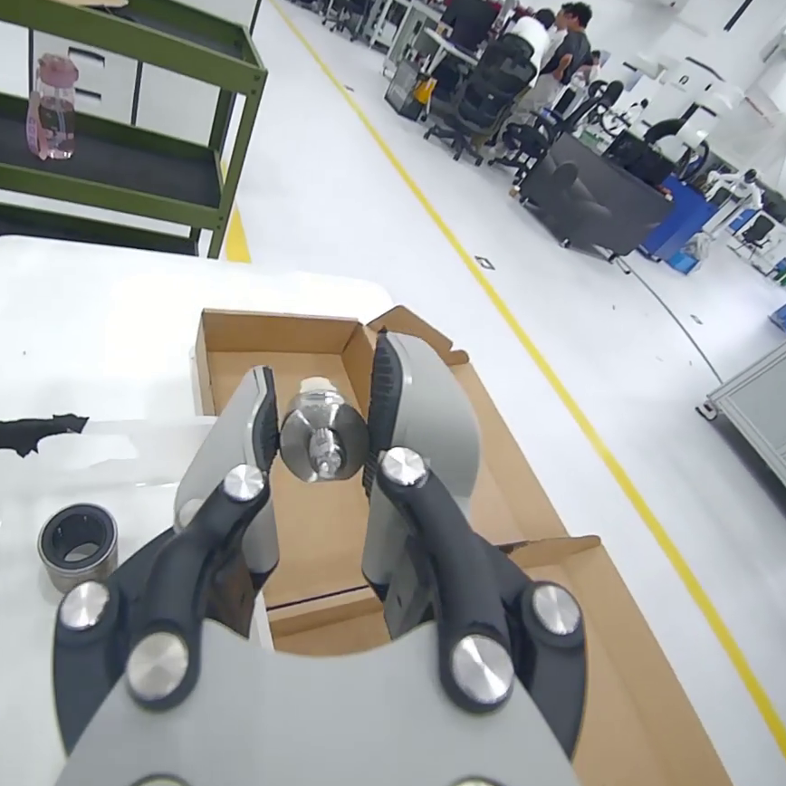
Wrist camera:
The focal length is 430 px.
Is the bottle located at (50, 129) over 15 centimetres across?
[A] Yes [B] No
B
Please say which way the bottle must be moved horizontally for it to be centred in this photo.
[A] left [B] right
B
